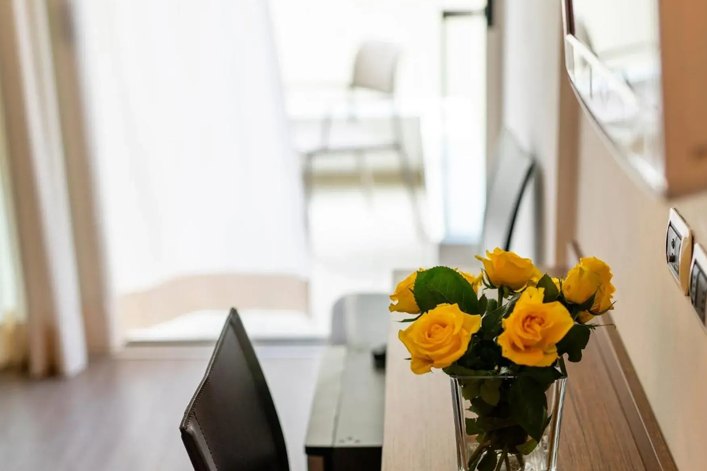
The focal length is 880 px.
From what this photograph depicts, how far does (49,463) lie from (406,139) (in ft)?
7.21

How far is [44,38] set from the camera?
8.95 feet

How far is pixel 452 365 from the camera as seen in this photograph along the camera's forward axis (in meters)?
0.99

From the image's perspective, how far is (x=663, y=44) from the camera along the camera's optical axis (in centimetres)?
54

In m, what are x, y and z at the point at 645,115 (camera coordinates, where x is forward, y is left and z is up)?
(0.60, -0.20, 0.08)

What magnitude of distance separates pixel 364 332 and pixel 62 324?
4.11 ft

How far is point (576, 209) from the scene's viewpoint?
1920 millimetres

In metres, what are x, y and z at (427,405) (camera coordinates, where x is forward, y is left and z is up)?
(1.32, -0.11, -0.25)

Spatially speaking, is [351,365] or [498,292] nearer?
[498,292]

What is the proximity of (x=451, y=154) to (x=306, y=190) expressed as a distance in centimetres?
73

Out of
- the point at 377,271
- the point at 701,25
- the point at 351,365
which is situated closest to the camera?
the point at 701,25

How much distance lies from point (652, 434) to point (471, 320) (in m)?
0.37

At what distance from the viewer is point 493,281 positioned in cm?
105

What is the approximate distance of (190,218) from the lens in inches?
119

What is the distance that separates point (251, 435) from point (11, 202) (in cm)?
182

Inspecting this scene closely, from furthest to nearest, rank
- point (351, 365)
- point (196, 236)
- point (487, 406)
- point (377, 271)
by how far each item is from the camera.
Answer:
1. point (377, 271)
2. point (196, 236)
3. point (351, 365)
4. point (487, 406)

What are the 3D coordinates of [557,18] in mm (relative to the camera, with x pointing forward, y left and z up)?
(1837, -423, 450)

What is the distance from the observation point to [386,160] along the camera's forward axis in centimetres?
457

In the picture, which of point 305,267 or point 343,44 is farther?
point 343,44

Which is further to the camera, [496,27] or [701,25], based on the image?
[496,27]

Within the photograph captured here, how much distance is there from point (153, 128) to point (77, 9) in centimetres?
44

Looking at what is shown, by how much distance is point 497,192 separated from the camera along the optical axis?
8.07 ft

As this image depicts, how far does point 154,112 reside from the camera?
2898mm
